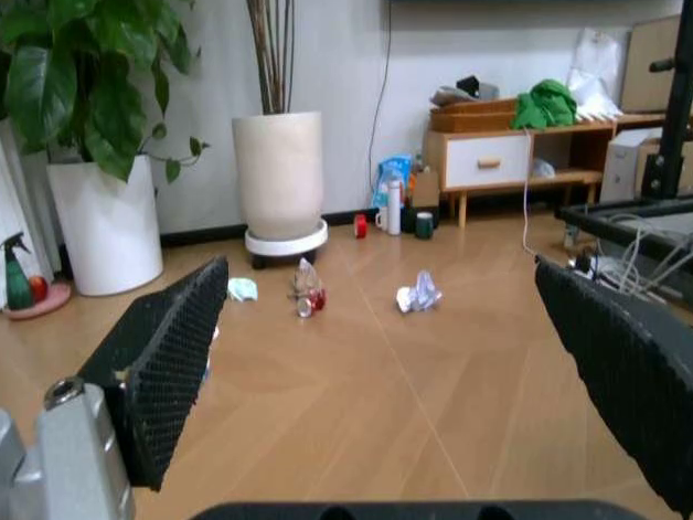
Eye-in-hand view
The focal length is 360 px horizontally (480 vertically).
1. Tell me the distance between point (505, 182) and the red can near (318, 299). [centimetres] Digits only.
127.4
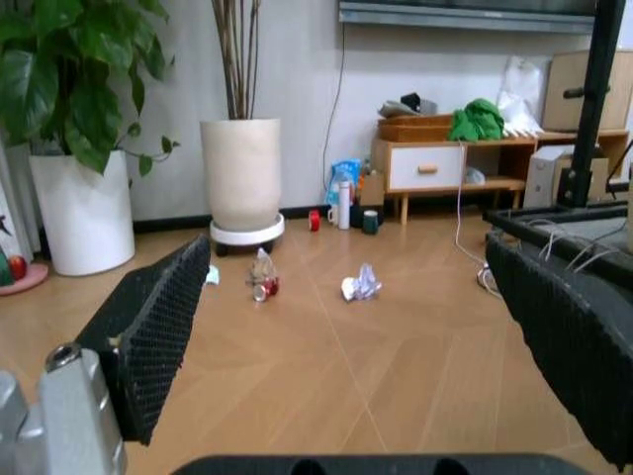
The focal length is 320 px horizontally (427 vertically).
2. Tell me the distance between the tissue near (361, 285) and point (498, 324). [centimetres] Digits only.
50.1
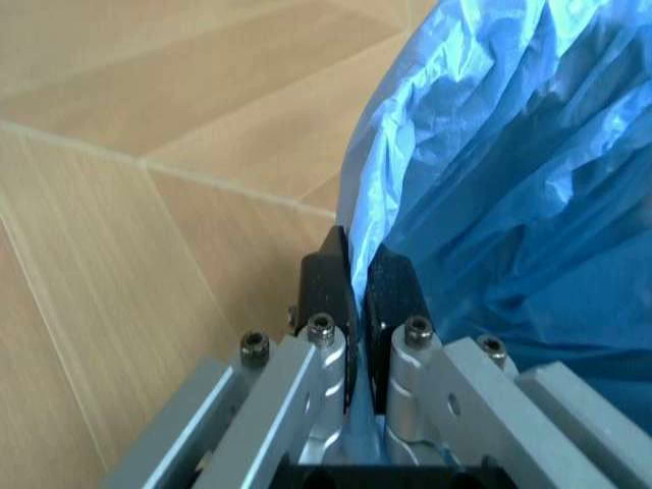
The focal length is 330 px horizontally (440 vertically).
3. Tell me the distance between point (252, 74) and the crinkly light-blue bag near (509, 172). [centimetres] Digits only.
44.3
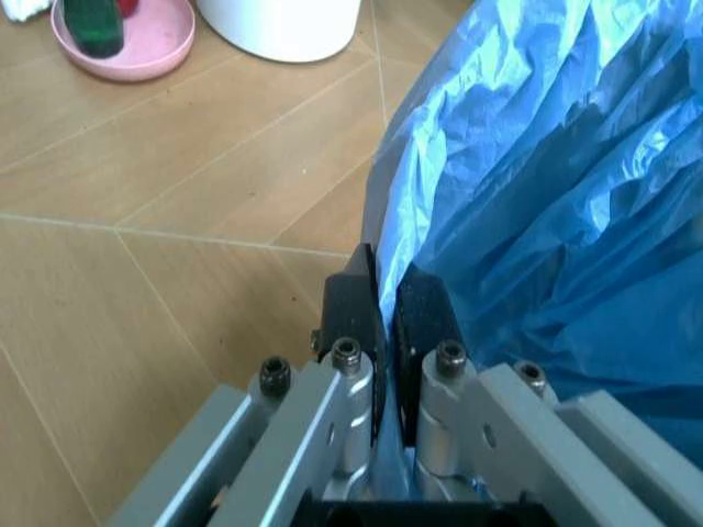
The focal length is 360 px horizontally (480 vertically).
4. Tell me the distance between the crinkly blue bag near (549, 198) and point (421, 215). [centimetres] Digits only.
12.1
